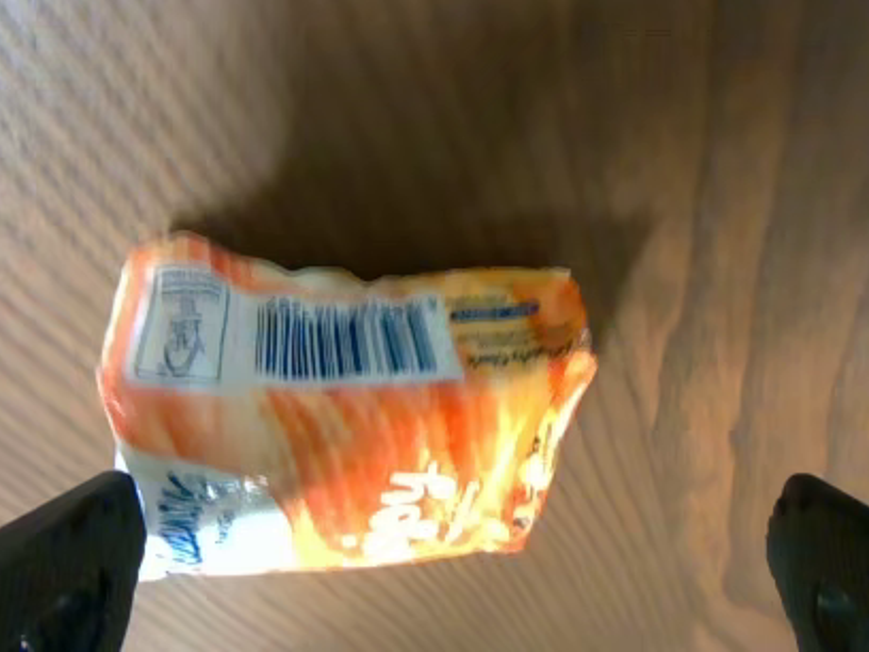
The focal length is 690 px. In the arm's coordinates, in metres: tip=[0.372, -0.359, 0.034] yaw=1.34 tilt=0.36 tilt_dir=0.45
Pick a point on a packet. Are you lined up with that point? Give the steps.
Packet: at (339, 408)
Where the gripper would land: (439, 498)
Error right in the picture: about -0.012 m
Error up in the picture: about 0.012 m
Picture right, in the arm's axes = (cos(yaw), sin(yaw)) = (cos(1.34), sin(1.34)) = (0.229, 0.973)
Picture up, in the arm's axes = (-sin(yaw), cos(yaw)) = (-0.973, 0.229)
Move = error right * picture right + error up * picture up = -0.012 * (0.229, 0.973) + 0.012 * (-0.973, 0.229) = (-0.014, -0.009) m
Target = tip + move = (0.372, -0.359) + (-0.014, -0.009) = (0.358, -0.368) m
Length of the move = sqrt((-0.014)^2 + (-0.009)^2) = 0.017 m
Lined up (within 0.02 m)? 0.017 < 0.02, so yes
